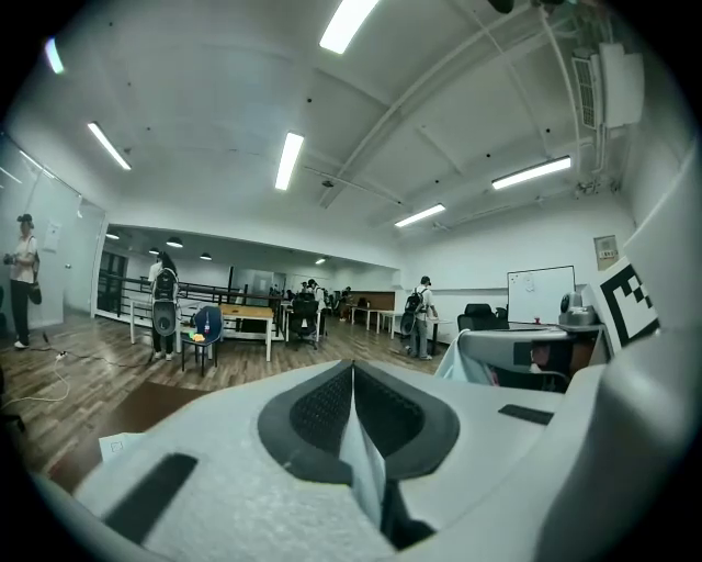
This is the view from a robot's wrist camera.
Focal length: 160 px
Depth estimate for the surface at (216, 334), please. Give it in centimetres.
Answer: 179.3
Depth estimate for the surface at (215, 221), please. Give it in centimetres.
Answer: 280.0
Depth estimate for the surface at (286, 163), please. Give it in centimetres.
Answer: 182.0
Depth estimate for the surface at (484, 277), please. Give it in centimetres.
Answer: 295.8
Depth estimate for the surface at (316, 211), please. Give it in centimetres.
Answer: 386.1
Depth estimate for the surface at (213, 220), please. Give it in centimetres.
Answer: 277.4
